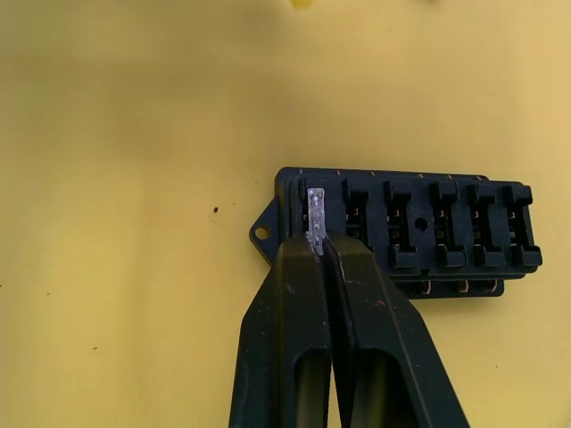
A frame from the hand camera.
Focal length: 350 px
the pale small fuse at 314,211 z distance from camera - 10 centimetres
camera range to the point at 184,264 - 13 centimetres
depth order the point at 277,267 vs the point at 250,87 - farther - The point at 250,87
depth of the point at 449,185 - 13 centimetres
